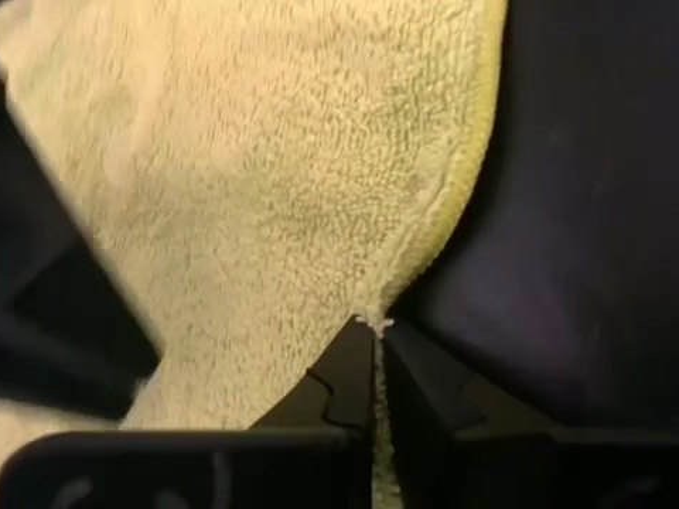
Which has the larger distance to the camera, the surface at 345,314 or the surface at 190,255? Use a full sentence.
Of the surface at 345,314 and the surface at 190,255, the more distant from the viewpoint is the surface at 190,255.
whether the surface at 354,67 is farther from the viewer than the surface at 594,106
yes
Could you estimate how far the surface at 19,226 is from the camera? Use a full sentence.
The distance between the lens and the surface at 19,226 is 3.9 in.
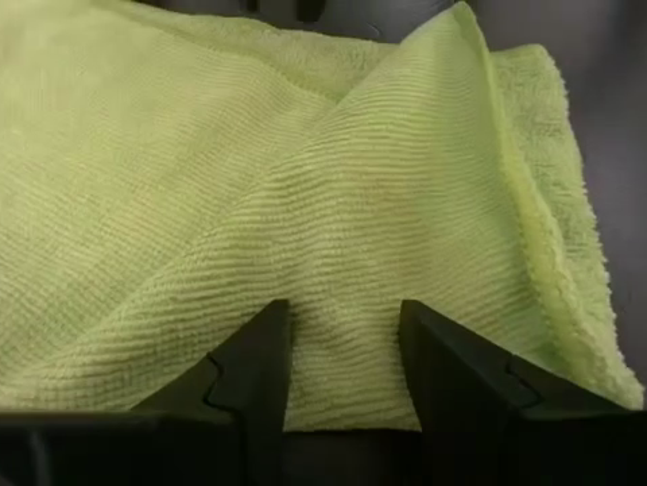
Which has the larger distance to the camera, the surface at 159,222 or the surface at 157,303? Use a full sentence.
Of the surface at 159,222 and the surface at 157,303, the more distant from the viewpoint is the surface at 159,222.
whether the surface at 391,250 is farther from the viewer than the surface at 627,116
no
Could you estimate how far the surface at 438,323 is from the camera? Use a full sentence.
The distance between the lens and the surface at 438,323 is 3.6 in.
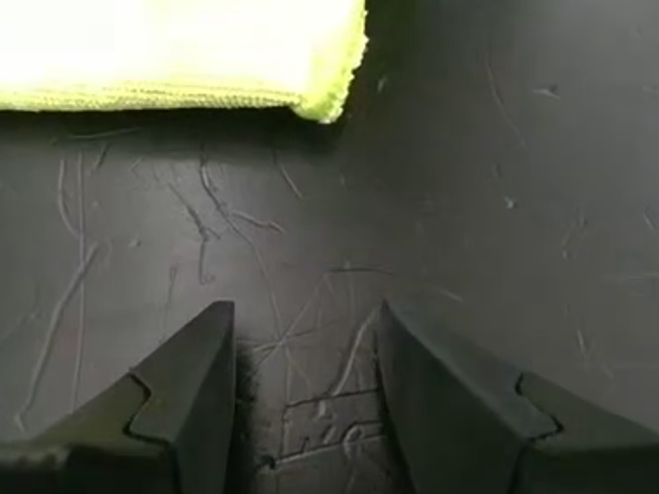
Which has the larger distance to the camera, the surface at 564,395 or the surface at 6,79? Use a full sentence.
Of the surface at 564,395 and the surface at 6,79, the more distant from the viewpoint is the surface at 6,79.
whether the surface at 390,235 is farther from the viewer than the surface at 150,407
yes
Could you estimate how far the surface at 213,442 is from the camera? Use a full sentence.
The distance between the lens and the surface at 213,442 is 3.1 in.
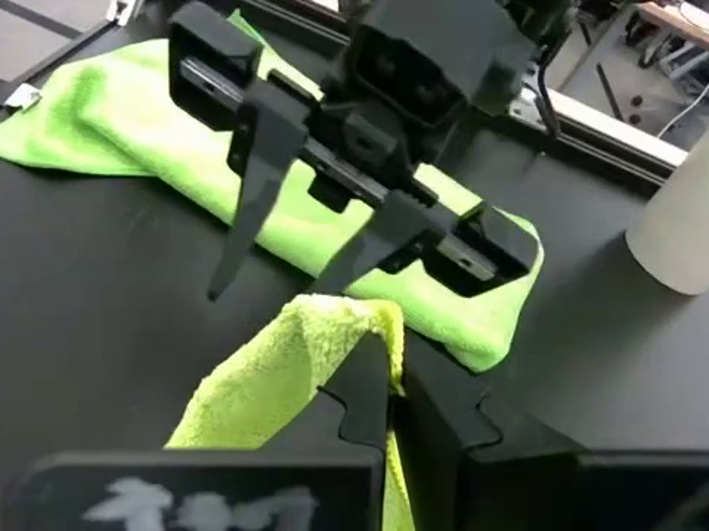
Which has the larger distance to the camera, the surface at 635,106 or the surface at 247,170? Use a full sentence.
Of the surface at 635,106 and the surface at 247,170, the more distant from the viewpoint is the surface at 635,106.
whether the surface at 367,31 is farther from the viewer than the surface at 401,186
no
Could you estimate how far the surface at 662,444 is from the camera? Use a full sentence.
The distance between the lens and the surface at 662,444 is 13.6 in.
